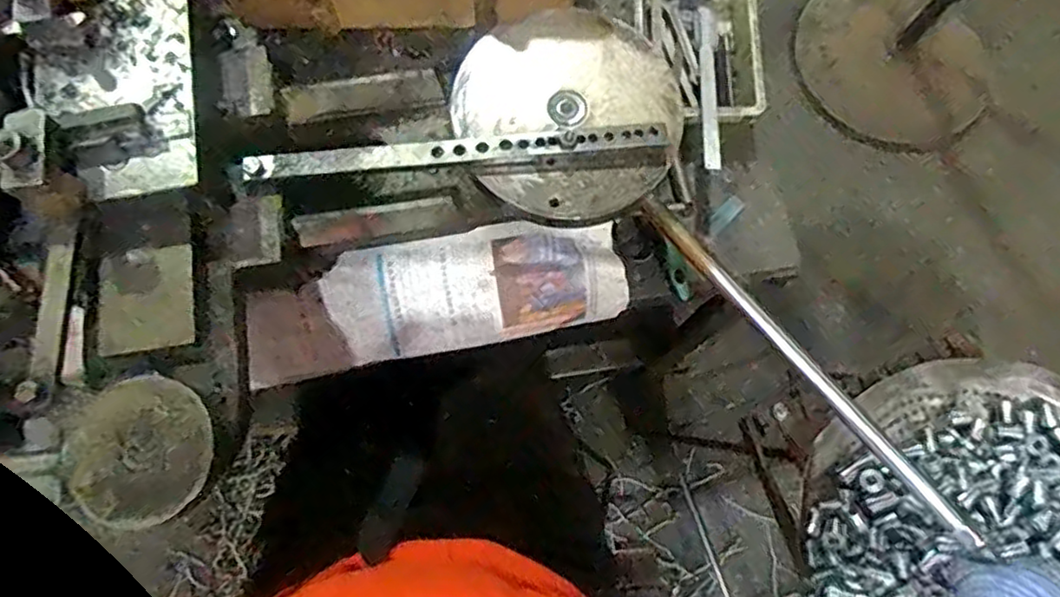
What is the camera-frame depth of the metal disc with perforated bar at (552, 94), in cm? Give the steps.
Edge pixels: (449, 116), (684, 116)
Actual size across the view: about 19.3 cm
Size in the image = 684 - 449 = 235 px
Focal length: about 660 px
Depth = focal length * actual size / size in the image = 660 * 19.3 / 235 = 54.2 cm
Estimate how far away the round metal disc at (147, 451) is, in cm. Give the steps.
Edge pixels: (139, 375), (138, 530)
Actual size across the view: about 10.4 cm
Size in the image = sqrt((139 - 138)^2 + (530 - 375)^2) = 155 px
Depth = focal length * actual size / size in the image = 660 * 10.4 / 155 = 44.3 cm
